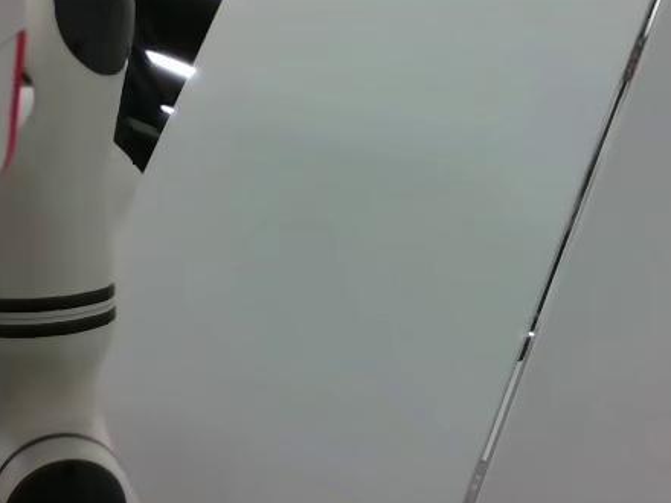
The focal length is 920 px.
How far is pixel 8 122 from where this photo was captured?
375mm

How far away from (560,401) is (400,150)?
25.8 cm

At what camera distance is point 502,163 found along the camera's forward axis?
0.804 metres

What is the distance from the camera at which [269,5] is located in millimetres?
861

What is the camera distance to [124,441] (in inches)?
31.35

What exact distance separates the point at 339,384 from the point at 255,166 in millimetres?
210

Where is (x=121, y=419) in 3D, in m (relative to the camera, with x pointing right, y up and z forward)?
(-0.181, -0.143, 0.801)

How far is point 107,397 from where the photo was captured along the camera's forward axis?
81.0 cm

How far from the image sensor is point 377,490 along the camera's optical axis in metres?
0.765

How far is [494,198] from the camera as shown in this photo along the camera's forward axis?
80.0 cm

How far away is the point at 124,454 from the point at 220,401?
91mm

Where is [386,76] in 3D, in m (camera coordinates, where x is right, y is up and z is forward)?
(0.046, 0.158, 0.832)

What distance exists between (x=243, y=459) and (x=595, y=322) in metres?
0.318

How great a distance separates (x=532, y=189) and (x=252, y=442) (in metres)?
0.323

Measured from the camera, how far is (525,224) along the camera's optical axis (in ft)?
2.602

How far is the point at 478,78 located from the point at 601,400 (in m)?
0.300

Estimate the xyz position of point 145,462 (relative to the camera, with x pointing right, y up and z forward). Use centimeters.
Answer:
(-15.8, -17.7, 79.0)

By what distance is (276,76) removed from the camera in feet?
2.783
